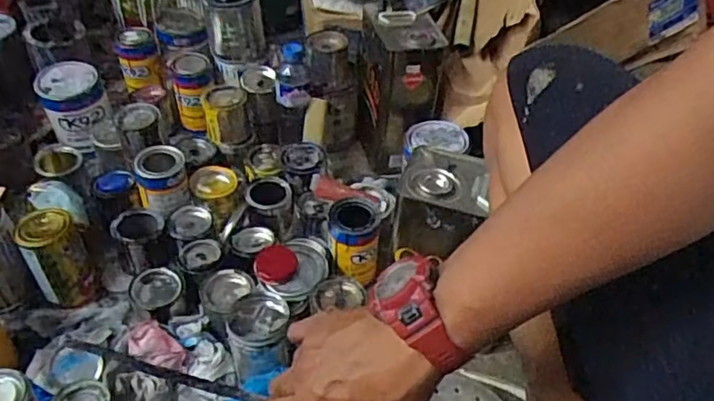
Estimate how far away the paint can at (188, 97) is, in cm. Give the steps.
Opposite edges: (189, 51), (195, 132)
Real size: about 15.0 cm
Size in the image = sqrt((195 - 189)^2 + (132 - 51)^2) = 81 px
Focal length: about 600 px
Depth = focal length * real size / size in the image = 600 * 15.0 / 81 = 111.1 cm
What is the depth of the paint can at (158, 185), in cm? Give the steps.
Opposite edges: (165, 144), (165, 217)
Real size: about 11.1 cm
Size in the image = 217 - 144 = 73 px
Depth = focal length * real size / size in the image = 600 * 11.1 / 73 = 91.2 cm
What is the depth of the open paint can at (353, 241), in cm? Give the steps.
Opposite edges: (355, 197), (350, 277)
Real size: about 11.8 cm
Size in the image = sqrt((355 - 350)^2 + (277 - 197)^2) = 80 px
Depth = focal length * real size / size in the image = 600 * 11.8 / 80 = 88.5 cm
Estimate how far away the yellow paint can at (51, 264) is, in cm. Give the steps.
Opposite edges: (33, 211), (83, 304)
Real size: about 14.6 cm
Size in the image = sqrt((83 - 33)^2 + (304 - 211)^2) = 106 px
Depth = focal length * real size / size in the image = 600 * 14.6 / 106 = 82.6 cm
